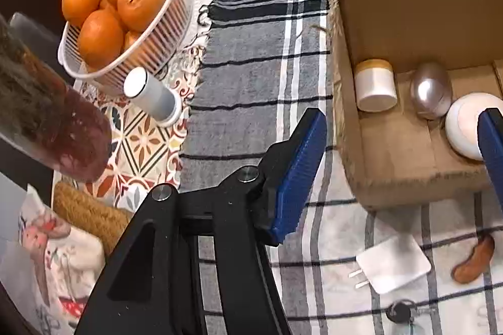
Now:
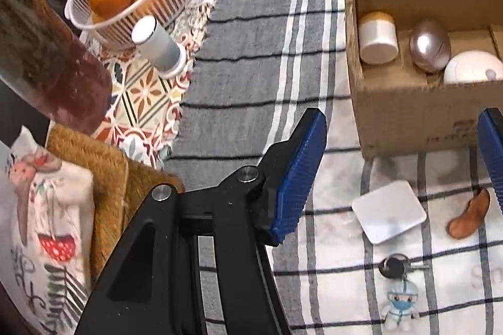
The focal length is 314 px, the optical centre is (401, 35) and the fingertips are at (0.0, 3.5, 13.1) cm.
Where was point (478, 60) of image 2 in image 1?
[481, 103]
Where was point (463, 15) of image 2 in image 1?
[464, 54]
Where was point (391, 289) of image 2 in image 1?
[399, 333]
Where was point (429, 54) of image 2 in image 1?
[430, 101]
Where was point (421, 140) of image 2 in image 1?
[424, 189]
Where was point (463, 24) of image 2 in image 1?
[465, 63]
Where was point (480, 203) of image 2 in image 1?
[485, 249]
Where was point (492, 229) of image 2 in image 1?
[497, 270]
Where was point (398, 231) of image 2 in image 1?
[404, 281]
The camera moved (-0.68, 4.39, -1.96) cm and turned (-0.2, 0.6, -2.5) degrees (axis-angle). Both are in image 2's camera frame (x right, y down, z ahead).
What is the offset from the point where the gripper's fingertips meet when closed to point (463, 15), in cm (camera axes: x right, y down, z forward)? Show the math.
Same point in image 1: (464, 54)
Lens distortion: small
With the camera's turn undone = (464, 54) rotated by (0.2, -0.6, 2.5) degrees = (460, 56)
Parallax in y = 56 - 15 = 41 px
Pixels from centre = 56 - 35 = 21 px
Depth = (focal length × move down - pixels from centre × move ahead) / parallax = (314 × 4.39 - 21 × (-1.96)) / 41 = (1378.46 - (-41.16)) / 41 = 1419.62 / 41 = 34.6 cm
Right of the camera = (x - centre x) × depth / focal length = (463 - 401) × 34.6 / 314 = 6.8 cm
Down from the camera = (y - centre y) × depth / focal length = (15 - 35) × 34.6 / 314 = -2.2 cm
From the fingertips = (right, down, depth) - fingertips = (6.8, -2.2, 34.6) - (0.0, 3.5, 13.1) = (6.8, -5.7, 21.5) cm
Between the fingers? no
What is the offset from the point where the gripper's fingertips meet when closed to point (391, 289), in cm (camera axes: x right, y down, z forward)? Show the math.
Same point in image 1: (399, 333)
Lens distortion: too large to triangulate
Estimated depth ≈ 19.4 cm
Right of the camera ≈ -0.8 cm
Down from the camera ≈ 20.8 cm
From the fingertips = (right, down, depth) - fingertips = (-0.8, 20.8, 19.4) - (0.0, 3.5, 13.1) = (-0.8, 17.3, 6.3) cm
Between the fingers? no
